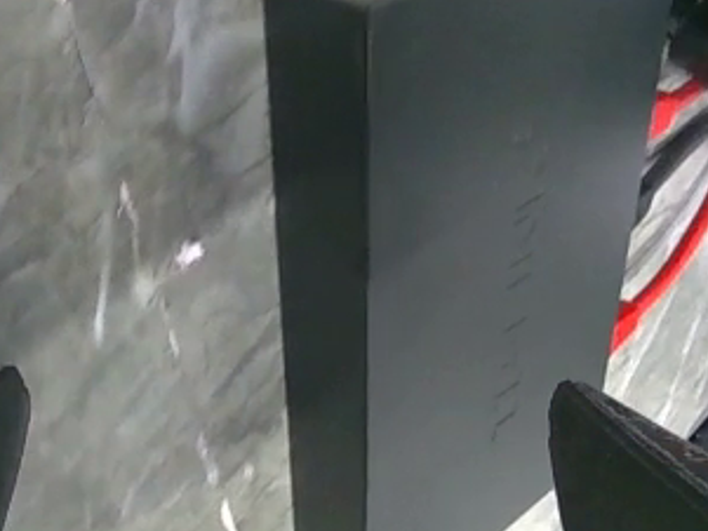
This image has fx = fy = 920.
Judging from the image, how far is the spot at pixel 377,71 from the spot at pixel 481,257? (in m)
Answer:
0.057
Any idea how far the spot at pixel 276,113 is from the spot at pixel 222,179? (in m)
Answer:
0.015
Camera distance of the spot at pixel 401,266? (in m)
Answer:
0.173
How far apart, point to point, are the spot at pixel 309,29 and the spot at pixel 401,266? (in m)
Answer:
0.047
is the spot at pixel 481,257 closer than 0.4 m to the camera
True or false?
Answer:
True
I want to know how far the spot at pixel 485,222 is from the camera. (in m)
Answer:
0.188
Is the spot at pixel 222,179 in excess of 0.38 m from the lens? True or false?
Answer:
False
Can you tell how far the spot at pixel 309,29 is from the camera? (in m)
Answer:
0.152
